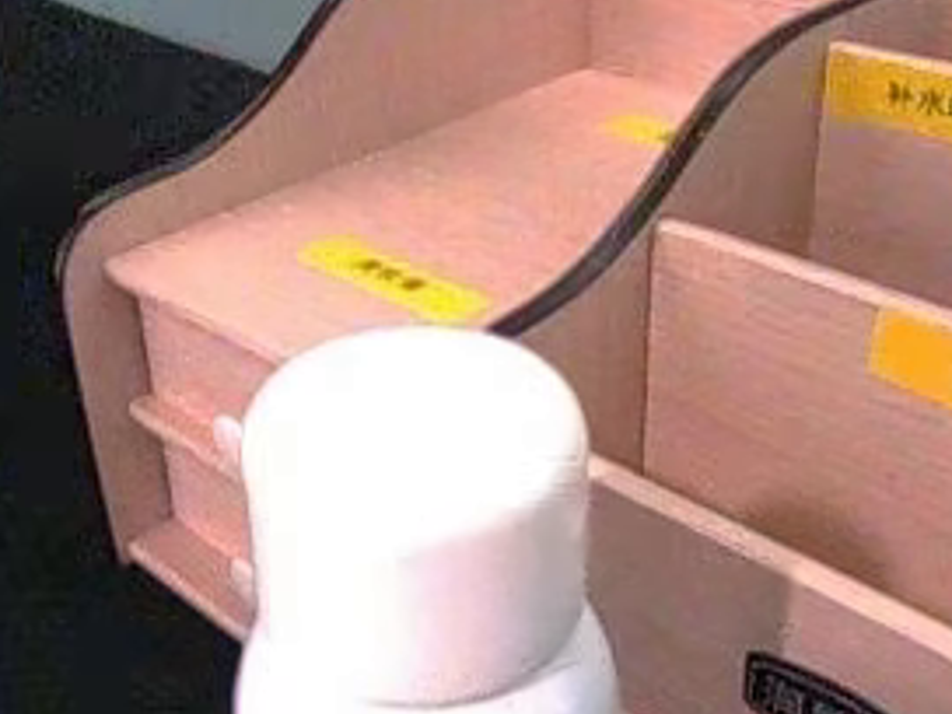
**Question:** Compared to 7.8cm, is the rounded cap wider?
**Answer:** nope

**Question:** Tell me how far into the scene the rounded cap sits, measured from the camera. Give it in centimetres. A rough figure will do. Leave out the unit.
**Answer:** 13

